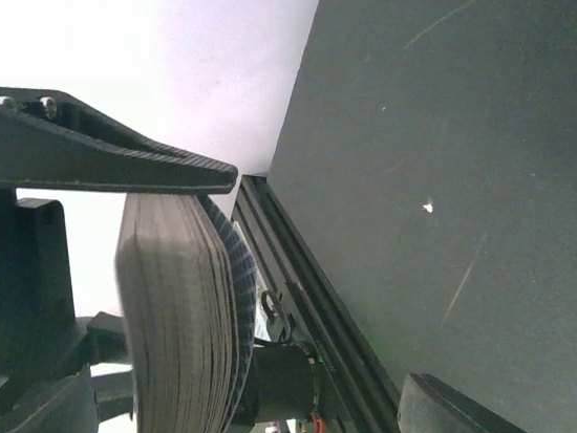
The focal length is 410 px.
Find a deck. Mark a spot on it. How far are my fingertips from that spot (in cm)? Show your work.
Where the fingertips would meet: pixel (248, 395), depth ≈ 9.6 cm
Deck: pixel (178, 346), depth ≈ 8.0 cm
Ahead = object depth − fingertip depth = 8.0 − 9.6 = -1.6 cm
Right of the fingertips ≈ -1.4 cm
Down from the fingertips ≈ -1.5 cm
Straight-line distance = √(ahead² + right² + down²) = √((-1.6)² + (-1.4)² + (-1.5)²) = 2.6 cm
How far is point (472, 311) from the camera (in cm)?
22.1
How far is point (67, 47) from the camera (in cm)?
43.8
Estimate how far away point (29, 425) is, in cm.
6.8
